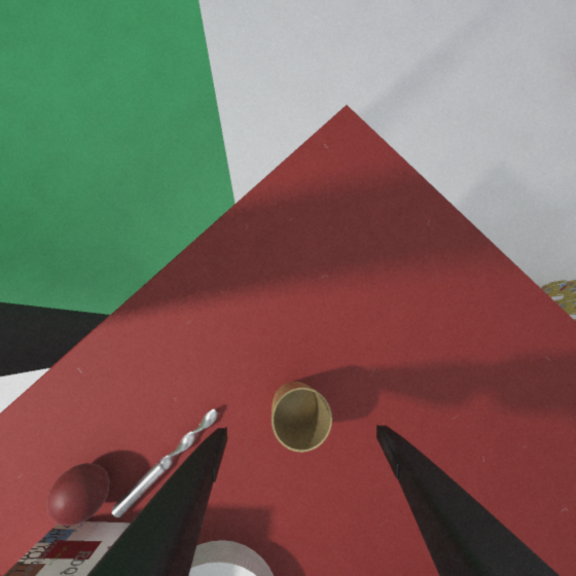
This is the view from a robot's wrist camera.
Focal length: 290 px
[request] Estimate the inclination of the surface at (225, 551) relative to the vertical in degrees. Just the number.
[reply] 0
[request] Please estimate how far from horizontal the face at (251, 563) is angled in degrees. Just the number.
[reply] 90
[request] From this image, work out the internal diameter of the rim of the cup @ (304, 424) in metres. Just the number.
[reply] 0.04
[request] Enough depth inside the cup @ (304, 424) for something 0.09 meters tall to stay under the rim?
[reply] nope
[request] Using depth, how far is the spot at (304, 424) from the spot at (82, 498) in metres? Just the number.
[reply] 0.18
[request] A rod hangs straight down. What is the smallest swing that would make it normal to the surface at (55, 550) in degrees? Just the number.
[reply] 90
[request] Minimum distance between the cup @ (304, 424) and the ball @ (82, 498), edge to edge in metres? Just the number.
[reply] 0.14
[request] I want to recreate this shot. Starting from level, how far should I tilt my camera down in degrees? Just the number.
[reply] 80
